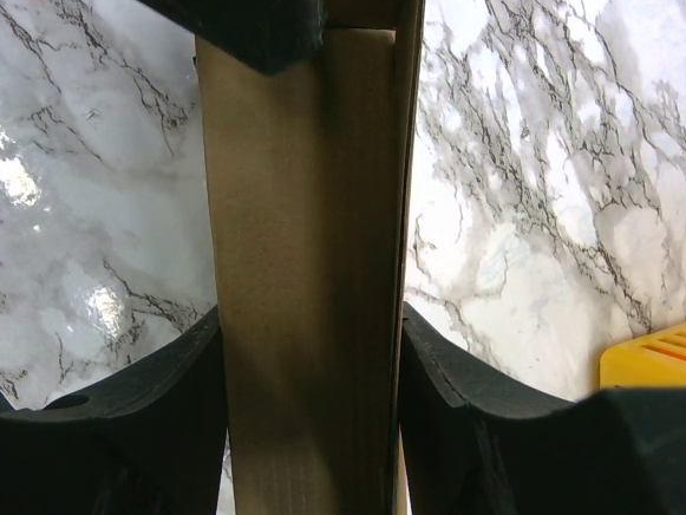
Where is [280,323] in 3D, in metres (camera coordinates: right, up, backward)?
(-0.016, -0.017, -0.121)

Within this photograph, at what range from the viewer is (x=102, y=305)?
19.2 cm

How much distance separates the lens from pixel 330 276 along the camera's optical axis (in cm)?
11.9

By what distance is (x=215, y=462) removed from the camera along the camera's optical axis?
0.11 m

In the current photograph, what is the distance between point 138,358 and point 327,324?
11.9 cm

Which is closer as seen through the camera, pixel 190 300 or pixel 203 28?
pixel 203 28

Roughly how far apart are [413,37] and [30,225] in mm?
163

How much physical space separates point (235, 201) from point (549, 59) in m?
0.21

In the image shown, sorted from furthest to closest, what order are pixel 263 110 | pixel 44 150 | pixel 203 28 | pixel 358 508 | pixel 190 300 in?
pixel 190 300 > pixel 44 150 > pixel 358 508 > pixel 263 110 > pixel 203 28

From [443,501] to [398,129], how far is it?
81mm

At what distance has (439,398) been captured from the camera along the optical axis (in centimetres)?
7.5

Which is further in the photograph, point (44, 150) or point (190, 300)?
point (190, 300)

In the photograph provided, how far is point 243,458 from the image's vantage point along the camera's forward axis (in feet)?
0.43

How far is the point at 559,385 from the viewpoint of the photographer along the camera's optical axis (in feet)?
0.96

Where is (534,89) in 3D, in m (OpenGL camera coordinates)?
(0.102, 0.090, -0.247)

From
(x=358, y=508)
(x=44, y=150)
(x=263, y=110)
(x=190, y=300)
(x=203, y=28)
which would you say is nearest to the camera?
(x=203, y=28)

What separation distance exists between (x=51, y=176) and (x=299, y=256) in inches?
4.84

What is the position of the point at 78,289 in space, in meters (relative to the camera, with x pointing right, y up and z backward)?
(-0.109, -0.013, -0.188)

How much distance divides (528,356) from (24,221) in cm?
26.7

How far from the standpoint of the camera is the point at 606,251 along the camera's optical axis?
0.29 metres

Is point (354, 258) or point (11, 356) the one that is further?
point (11, 356)

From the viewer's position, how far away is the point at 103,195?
18.5 cm

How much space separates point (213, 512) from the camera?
0.347 feet
